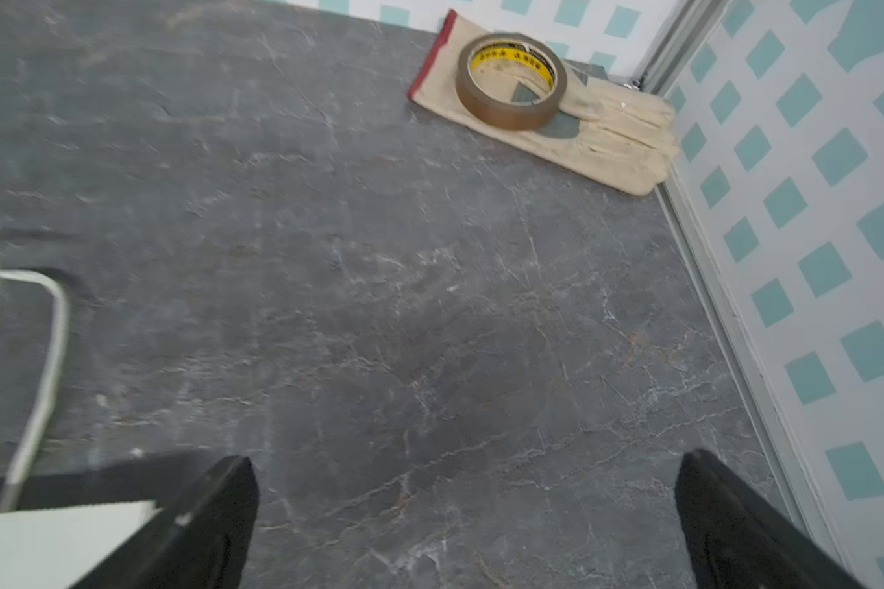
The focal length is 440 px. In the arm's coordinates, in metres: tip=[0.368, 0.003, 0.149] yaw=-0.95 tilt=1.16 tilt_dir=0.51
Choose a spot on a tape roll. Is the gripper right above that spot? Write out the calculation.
Tape roll: pixel (500, 47)
Where the gripper would land: (390, 561)
Error right in the image: about 0.056 m
Error up in the image: about 0.373 m
Image right, in the arm's axes = (cos(yaw), sin(yaw)) = (cos(-0.95), sin(-0.95)) = (0.582, -0.813)
Image up, in the arm's axes = (-sin(yaw), cos(yaw)) = (0.813, 0.582)
Move = error right * image right + error up * image up = 0.056 * (0.582, -0.813) + 0.373 * (0.813, 0.582) = (0.336, 0.172) m
Target = tip + move = (0.368, 0.003) + (0.336, 0.172) = (0.704, 0.175) m
Distance to move = sqrt(0.336^2 + 0.172^2) = 0.377 m
Lined up (within 0.02 m)? 0.377 >= 0.02, so no
